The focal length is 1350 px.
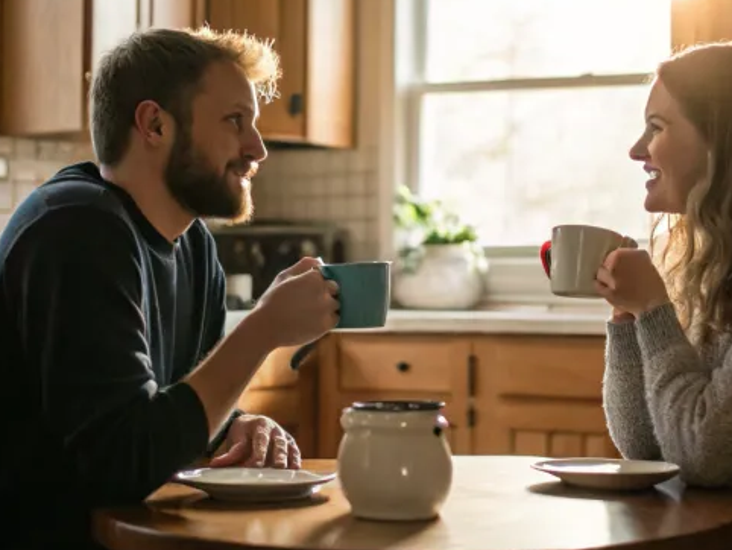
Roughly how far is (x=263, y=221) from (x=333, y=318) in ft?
10.3

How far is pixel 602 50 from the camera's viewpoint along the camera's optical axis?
4.51 meters

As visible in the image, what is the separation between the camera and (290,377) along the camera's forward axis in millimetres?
3773

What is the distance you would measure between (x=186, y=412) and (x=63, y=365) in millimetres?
142

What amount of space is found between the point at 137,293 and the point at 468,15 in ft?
10.9

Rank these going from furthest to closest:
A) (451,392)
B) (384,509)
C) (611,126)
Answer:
(611,126) > (451,392) > (384,509)

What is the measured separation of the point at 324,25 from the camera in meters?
4.48

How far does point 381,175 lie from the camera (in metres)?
4.65

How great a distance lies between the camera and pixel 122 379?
4.82ft

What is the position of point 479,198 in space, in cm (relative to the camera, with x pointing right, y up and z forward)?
(39, 26, 466)

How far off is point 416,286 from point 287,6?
1.01 meters

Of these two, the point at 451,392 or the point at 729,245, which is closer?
the point at 729,245

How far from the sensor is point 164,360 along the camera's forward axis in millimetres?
1889

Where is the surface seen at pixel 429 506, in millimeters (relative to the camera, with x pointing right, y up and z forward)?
(64, -235, 1382)

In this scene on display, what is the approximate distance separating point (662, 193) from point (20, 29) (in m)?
2.57

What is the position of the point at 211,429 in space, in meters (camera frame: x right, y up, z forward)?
(-0.17, -0.17, 1.50)

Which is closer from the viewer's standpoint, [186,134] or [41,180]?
[186,134]

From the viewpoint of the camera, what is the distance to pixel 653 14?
4.44m

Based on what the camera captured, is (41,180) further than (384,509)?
Yes

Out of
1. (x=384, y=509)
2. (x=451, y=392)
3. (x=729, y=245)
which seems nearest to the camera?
(x=384, y=509)

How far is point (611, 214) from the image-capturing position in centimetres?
447

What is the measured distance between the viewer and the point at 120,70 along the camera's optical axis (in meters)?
1.86

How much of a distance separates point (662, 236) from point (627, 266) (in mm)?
522
